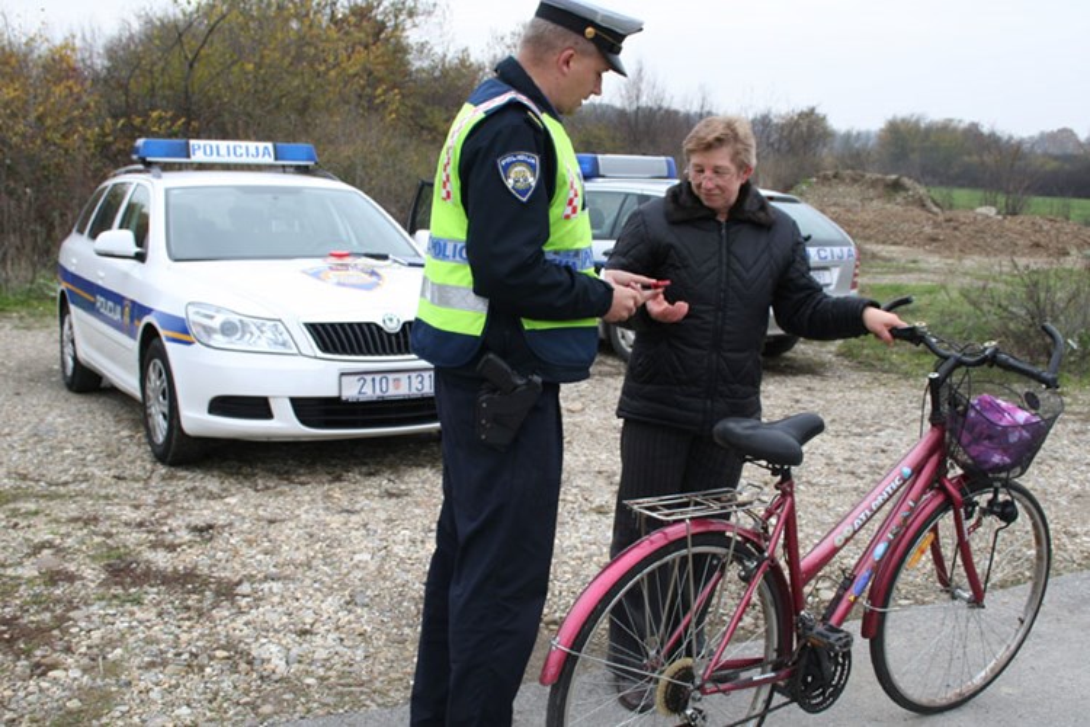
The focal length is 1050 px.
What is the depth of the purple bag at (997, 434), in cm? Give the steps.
Edges: (961, 424), (1037, 452)
Physical size ≈ 23.6 cm
Size in pixels = √((1037 − 961)² + (452 − 424)²) = 81 px
Distance = focal length × physical size / size in pixels = 1050 × 23.6 / 81 = 305.9 cm
